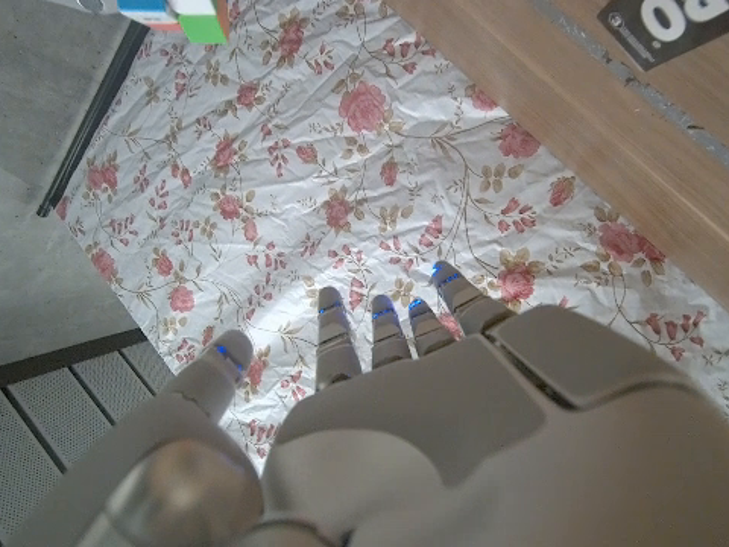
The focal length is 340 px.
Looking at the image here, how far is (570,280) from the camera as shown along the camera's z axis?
0.501 meters

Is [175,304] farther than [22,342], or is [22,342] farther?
[22,342]

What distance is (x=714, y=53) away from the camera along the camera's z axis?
0.652 feet

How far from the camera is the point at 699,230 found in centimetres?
35.7

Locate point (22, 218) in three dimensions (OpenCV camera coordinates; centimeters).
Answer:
(-94.0, -13.9, 97.5)

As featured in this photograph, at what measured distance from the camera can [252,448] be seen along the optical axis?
0.702 meters

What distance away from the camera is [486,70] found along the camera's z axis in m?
0.475

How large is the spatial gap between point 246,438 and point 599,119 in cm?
76.5

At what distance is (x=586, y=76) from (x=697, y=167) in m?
0.120

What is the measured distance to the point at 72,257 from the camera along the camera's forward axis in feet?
3.866

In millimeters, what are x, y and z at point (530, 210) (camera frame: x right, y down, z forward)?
(262, -91, 526)

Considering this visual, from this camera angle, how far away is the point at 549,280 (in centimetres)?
50.9

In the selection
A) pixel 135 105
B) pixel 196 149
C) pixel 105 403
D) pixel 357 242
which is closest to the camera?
pixel 357 242

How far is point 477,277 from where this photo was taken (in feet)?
1.792

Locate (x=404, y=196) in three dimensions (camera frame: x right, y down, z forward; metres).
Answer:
(0.071, -0.122, 0.589)

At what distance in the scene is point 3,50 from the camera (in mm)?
726

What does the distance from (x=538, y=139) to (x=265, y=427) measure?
27.27 inches

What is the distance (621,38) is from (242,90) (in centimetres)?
67.7

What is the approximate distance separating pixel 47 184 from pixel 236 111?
0.661 m

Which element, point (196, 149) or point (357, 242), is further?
point (196, 149)

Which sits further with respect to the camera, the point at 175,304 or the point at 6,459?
the point at 6,459

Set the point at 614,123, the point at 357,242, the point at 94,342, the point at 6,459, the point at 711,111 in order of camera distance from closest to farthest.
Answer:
the point at 711,111 → the point at 614,123 → the point at 357,242 → the point at 6,459 → the point at 94,342

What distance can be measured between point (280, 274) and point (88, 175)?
0.613 m
